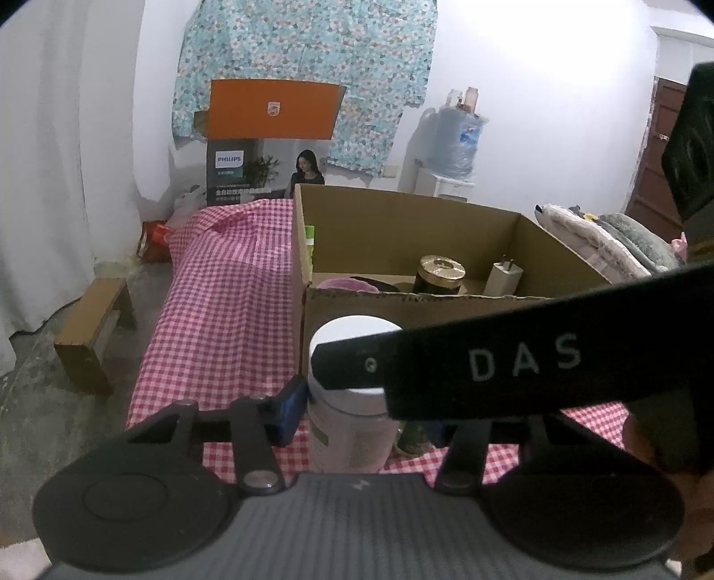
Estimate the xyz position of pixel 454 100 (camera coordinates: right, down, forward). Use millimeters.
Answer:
(525, -1127, 1535)

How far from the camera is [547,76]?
5.185ft

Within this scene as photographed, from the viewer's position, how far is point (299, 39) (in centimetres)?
131.3

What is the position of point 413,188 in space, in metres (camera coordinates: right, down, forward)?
(0.329, -0.710, 1.948)

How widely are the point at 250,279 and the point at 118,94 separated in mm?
1201

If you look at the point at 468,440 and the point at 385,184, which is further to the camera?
the point at 385,184

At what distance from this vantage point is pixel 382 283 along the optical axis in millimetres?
390

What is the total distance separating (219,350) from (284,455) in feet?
0.400

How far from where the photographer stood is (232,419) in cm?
8.8

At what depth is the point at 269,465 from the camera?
0.220 feet

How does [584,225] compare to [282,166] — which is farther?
[282,166]

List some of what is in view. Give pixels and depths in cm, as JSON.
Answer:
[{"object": "small cardboard box", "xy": [94, 335], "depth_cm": 61.4}, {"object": "jar", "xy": [348, 415], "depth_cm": 12.1}, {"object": "white charger", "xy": [504, 277], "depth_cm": 40.1}, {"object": "red-and-white checked cloth", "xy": [223, 312], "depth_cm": 32.3}]

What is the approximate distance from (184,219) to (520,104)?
6.849 ft

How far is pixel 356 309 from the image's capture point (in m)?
0.187

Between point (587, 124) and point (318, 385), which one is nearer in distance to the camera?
point (318, 385)

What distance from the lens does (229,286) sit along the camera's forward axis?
1.181 ft

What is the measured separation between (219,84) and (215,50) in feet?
2.601

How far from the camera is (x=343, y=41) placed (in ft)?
4.466
